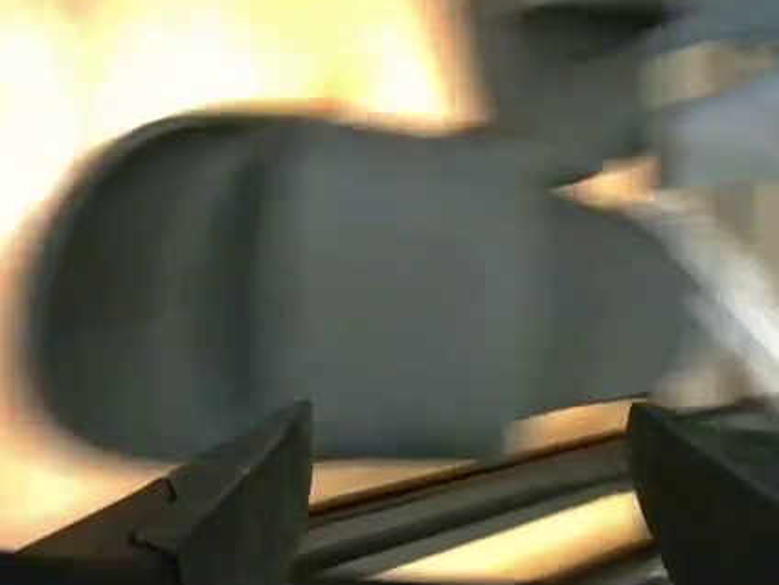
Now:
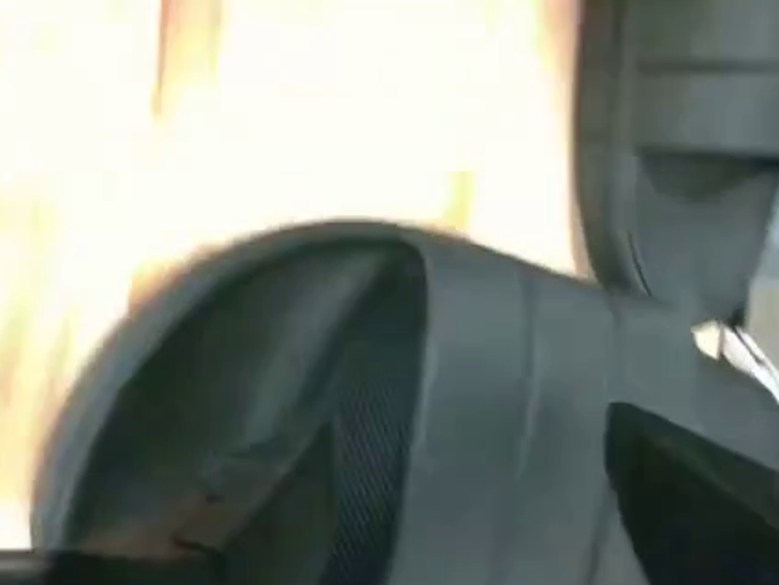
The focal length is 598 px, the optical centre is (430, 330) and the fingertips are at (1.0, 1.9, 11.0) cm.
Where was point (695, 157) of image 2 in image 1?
[555, 13]
